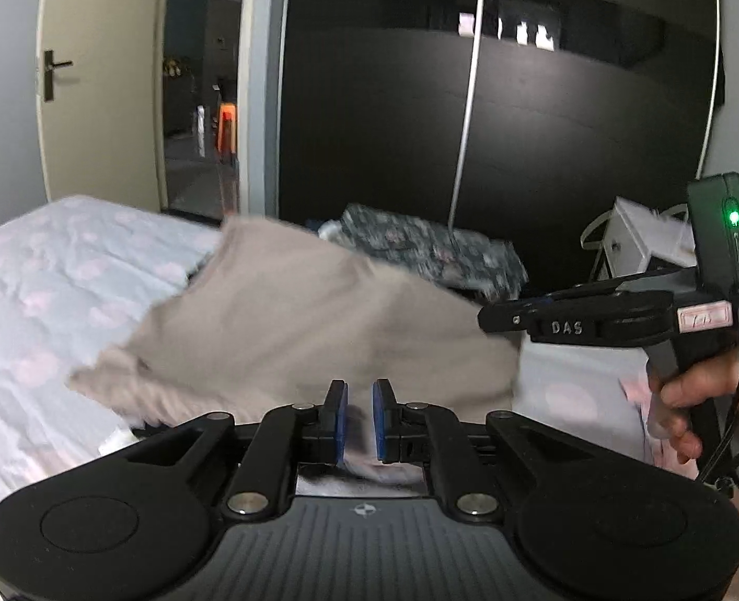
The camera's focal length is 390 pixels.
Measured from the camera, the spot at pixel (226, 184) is 2771mm away.
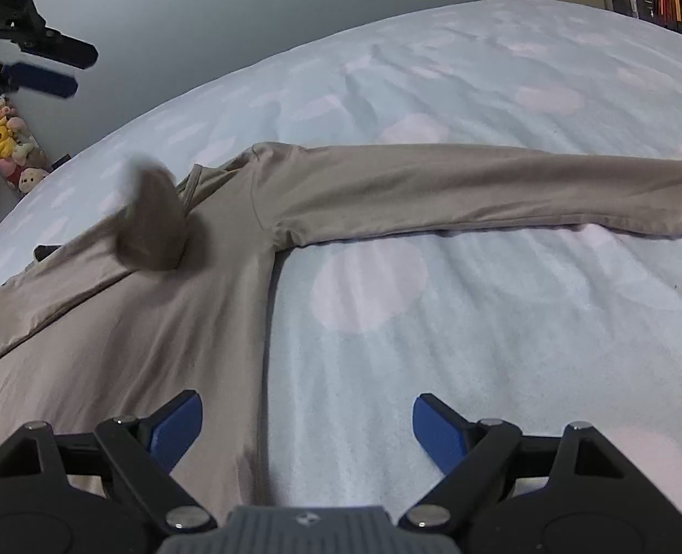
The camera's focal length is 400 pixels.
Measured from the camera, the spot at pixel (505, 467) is 77mm away.
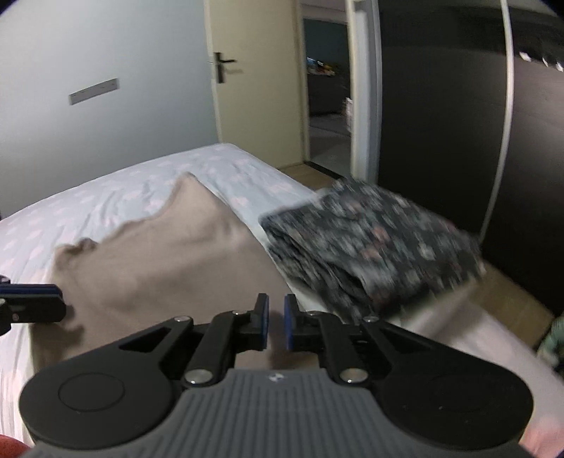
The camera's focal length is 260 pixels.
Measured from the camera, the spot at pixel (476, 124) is 925mm away.
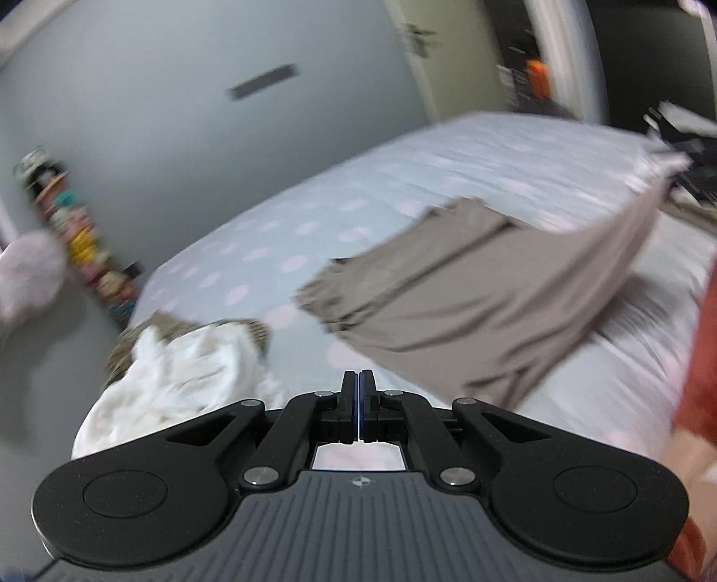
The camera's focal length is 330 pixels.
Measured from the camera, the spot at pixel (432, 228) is 633mm away.
